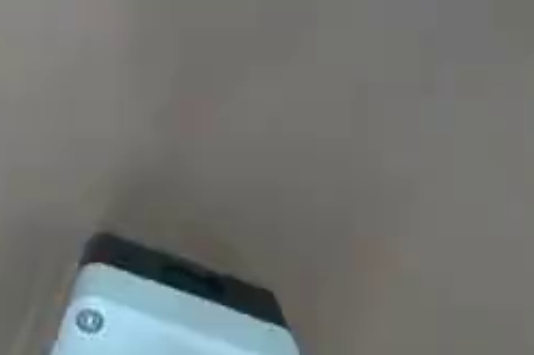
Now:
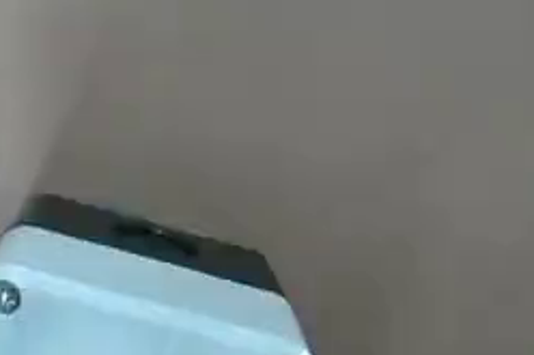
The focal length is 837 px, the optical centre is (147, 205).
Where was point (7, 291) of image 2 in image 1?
[92, 316]
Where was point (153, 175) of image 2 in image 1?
[190, 221]
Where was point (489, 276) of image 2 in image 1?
[452, 322]
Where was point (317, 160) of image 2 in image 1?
[321, 219]
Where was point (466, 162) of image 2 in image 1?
[439, 230]
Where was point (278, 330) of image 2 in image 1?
out of view
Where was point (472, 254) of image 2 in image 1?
[439, 304]
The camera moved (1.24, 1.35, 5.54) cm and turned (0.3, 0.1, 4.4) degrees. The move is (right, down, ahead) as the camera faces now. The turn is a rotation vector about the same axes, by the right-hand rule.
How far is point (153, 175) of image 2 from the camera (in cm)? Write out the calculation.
Match in image 1: (190, 221)
Lens distortion: small
Corrected for the turn = (190, 221) rotated by (-0.3, -0.1, -4.4) degrees = (190, 222)
Shift in y = 222 - 175 = 47 px
Pixels from centre = 222 - 205 = 17 px
Depth = (focal length · move down - pixels from centre · move ahead) / shift = (837 · 1.35 - 17 · 5.54) / 47 = (1129.95 - 94.18) / 47 = 1035.77 / 47 = 22.0 cm
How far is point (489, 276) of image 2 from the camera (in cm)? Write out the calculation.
Match in image 1: (452, 322)
Lens distortion: small
Corrected for the turn = (452, 322) rotated by (-0.3, -0.1, -4.4) degrees = (459, 303)
Shift in x = 459 - 489 = -30 px
Pixels from centre = 459 - 147 = 312 px
Depth = (focal length · move right - pixels from centre · move ahead) / shift = (837 · 1.24 - 312 · 5.54) / (-30) = (1037.88 - 1728.48) / (-30) = -690.6 / (-30) = 23.0 cm
